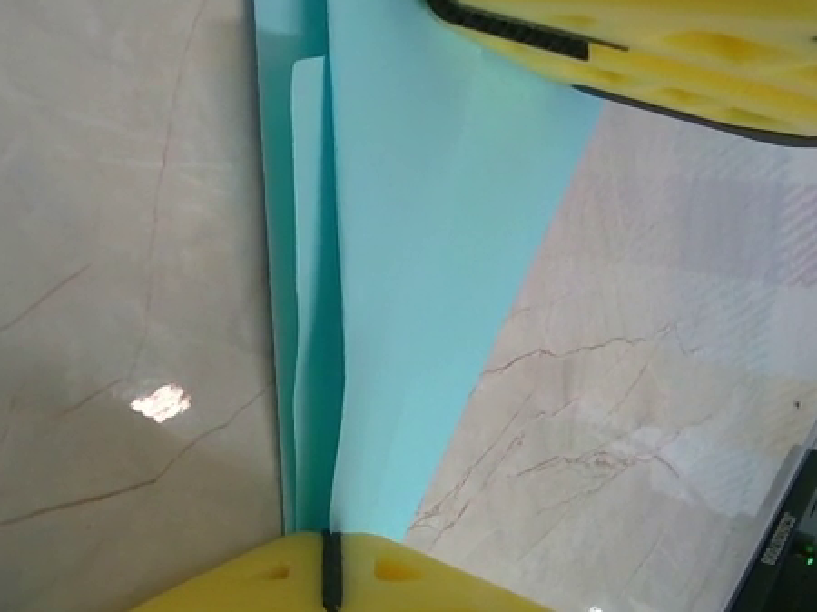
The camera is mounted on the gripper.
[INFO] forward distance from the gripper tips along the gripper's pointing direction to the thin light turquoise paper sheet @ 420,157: 3 cm
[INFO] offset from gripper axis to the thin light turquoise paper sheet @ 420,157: right by 1 cm / up by 5 cm
